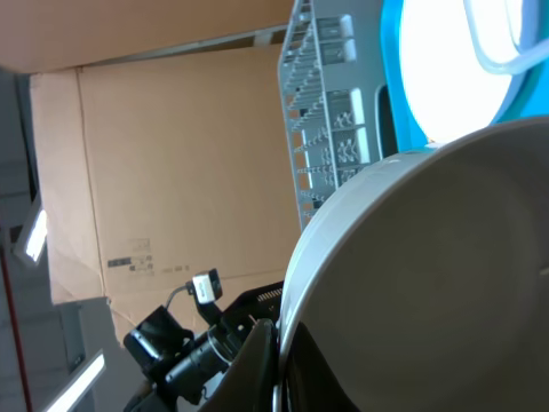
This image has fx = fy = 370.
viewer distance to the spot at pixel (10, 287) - 2720 mm
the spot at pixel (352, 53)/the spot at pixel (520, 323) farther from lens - the spot at pixel (352, 53)
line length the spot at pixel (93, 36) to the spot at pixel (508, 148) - 968 mm
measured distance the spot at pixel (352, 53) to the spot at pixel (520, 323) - 422 mm
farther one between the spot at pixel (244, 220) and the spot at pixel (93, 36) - the spot at pixel (244, 220)
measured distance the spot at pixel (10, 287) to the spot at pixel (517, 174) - 3341 mm
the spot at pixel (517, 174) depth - 121 mm
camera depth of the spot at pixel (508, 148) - 108 mm
